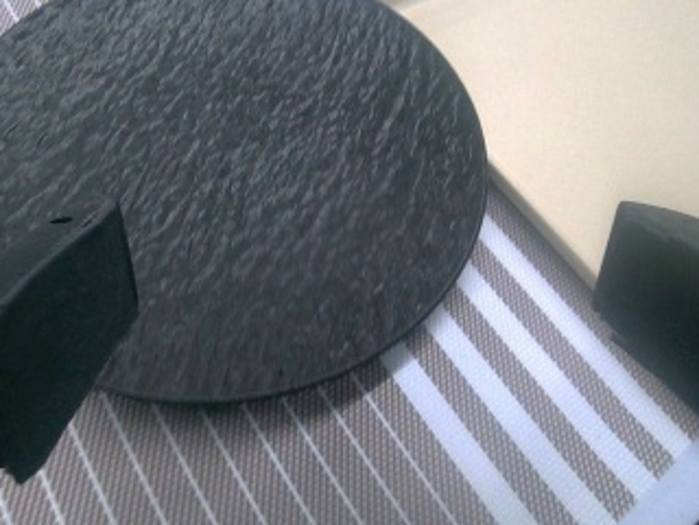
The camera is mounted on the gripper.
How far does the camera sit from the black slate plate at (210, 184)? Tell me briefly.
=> Close to 189 mm.
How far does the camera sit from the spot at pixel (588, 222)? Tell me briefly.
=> Close to 216 mm.
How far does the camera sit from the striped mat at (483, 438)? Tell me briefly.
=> Close to 171 mm.
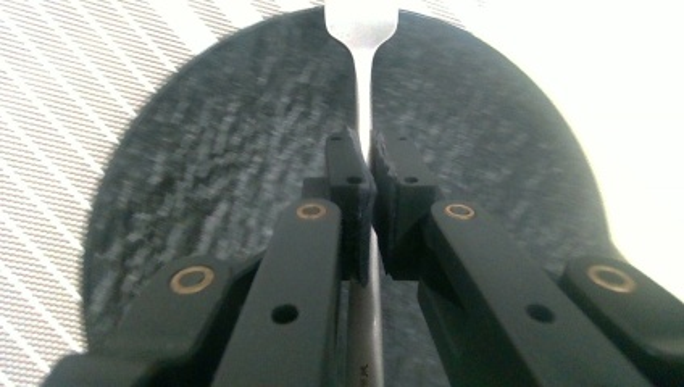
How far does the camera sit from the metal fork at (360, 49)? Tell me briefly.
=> Close to 130 mm.
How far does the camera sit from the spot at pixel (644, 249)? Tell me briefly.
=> Close to 179 mm.
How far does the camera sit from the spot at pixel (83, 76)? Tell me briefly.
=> Close to 142 mm.
